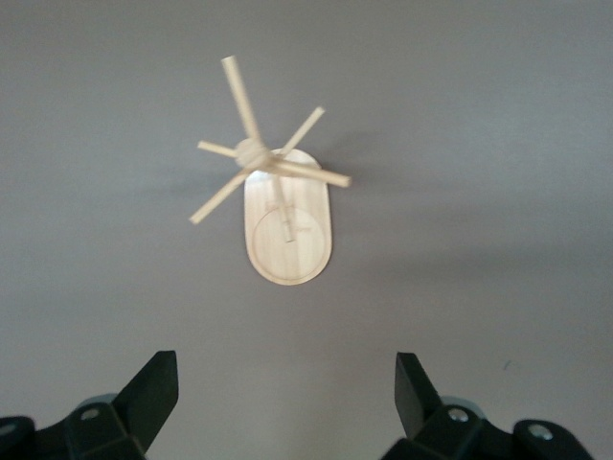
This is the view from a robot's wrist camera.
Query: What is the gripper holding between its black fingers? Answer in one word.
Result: Nothing
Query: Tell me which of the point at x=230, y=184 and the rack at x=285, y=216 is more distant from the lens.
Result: The rack at x=285, y=216
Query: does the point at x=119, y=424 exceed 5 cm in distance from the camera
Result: Yep
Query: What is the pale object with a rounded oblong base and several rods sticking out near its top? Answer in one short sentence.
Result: It is a wooden stand with peg-like arms, like a small mug tree.
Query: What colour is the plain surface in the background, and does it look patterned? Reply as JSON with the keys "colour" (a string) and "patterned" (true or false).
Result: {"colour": "grey", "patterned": false}
